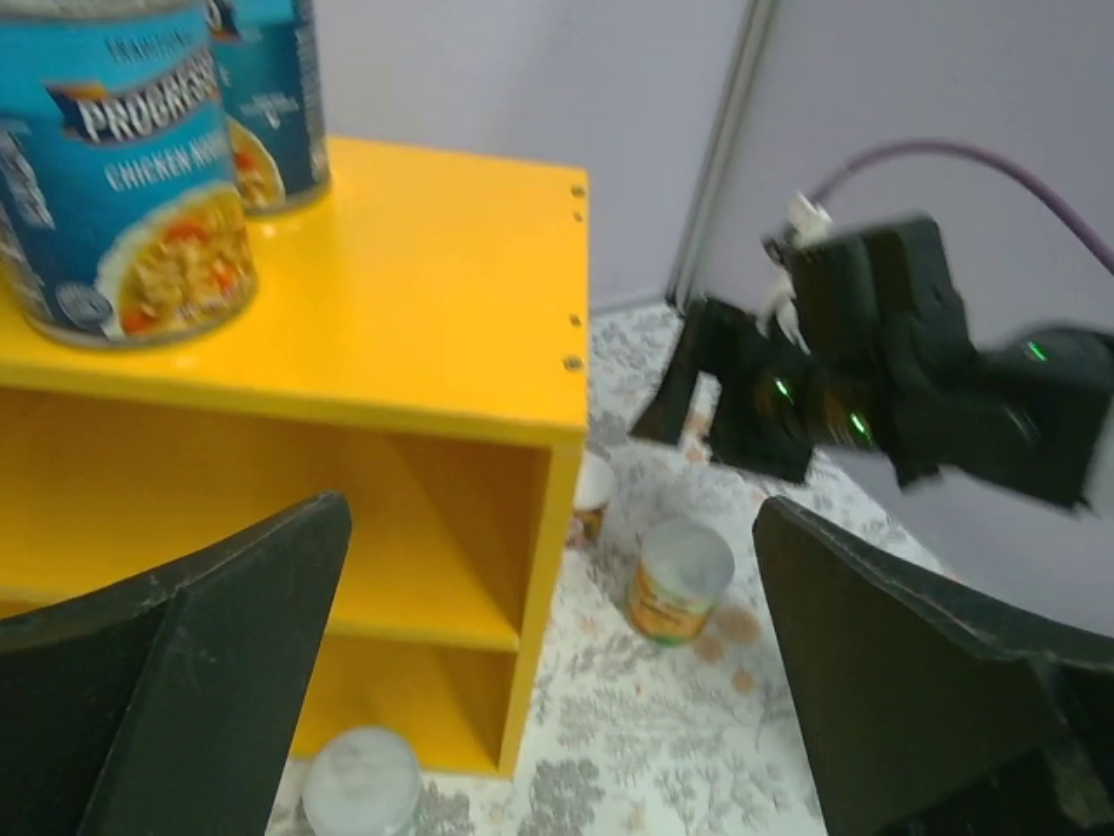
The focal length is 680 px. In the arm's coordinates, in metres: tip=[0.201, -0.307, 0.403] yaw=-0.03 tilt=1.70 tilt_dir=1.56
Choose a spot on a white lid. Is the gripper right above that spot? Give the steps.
White lid: pixel (361, 791)
Spot straight below the gripper: (513, 639)
Error right in the image ≈ -0.062 m
Error up in the image ≈ 0.052 m, ignoring height (the point only appears below the landing spot because of the viewpoint)
Image right, in the arm's axes = (cos(yaw), sin(yaw)) = (cos(-0.03), sin(-0.03)) = (1.000, -0.030)
Image up, in the arm's axes = (-sin(yaw), cos(yaw)) = (0.030, 1.000)
Move = error right × image right + error up × image up = -0.062 × (1.000, -0.030) + 0.052 × (0.030, 1.000) = (-0.060, 0.054) m
Goal = tip + move = (0.201, -0.307) + (-0.060, 0.054) = (0.141, -0.253) m
Distance to move = √((-0.060)² + 0.054²) = 0.081 m
Lined up (within 0.02 m)? 0.081 ≥ 0.02, so no
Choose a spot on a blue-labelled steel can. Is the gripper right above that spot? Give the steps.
Blue-labelled steel can: pixel (265, 39)
Spot straight below the gripper: (513, 639)
Error right in the image ≈ -0.127 m
Error up in the image ≈ 0.224 m
Image right, in the arm's axes = (cos(yaw), sin(yaw)) = (cos(-0.03), sin(-0.03)) = (1.000, -0.030)
Image up, in the arm's axes = (-sin(yaw), cos(yaw)) = (0.030, 1.000)
Move = error right × image right + error up × image up = -0.127 × (1.000, -0.030) + 0.224 × (0.030, 1.000) = (-0.120, 0.228) m
Goal = tip + move = (0.201, -0.307) + (-0.120, 0.228) = (0.081, -0.079) m
Distance to move = √((-0.120)² + 0.228²) = 0.258 m
Lined up (within 0.02 m)? 0.258 ≥ 0.02, so no
